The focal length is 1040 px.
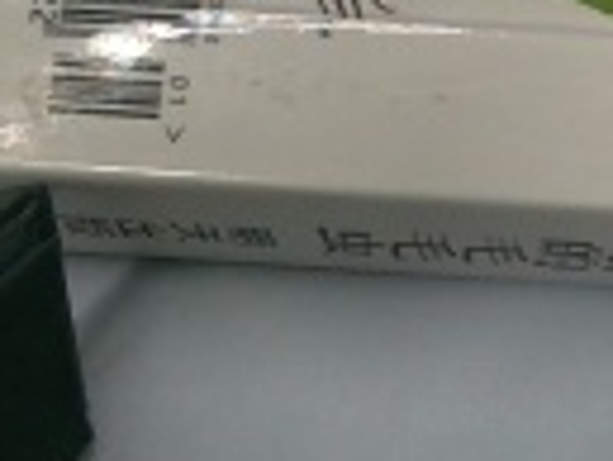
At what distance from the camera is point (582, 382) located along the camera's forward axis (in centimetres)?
9.4

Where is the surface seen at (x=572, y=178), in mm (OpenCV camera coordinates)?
(22, -4, 84)

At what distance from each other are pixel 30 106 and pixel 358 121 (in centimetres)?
2.6

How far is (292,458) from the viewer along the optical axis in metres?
0.10

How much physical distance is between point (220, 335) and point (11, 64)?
0.100ft

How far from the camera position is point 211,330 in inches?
4.00

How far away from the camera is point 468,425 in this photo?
0.310 ft

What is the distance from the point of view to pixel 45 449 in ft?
0.28

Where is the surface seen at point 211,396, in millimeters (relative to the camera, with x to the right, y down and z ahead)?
(-8, 15, 99)

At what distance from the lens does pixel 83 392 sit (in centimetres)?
9.6

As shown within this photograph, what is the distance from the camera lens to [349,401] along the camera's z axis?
9.7 centimetres

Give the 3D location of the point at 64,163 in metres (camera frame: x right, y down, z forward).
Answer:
(-0.018, -0.005, 0.086)

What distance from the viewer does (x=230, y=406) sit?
3.87 inches

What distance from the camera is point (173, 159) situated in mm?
84
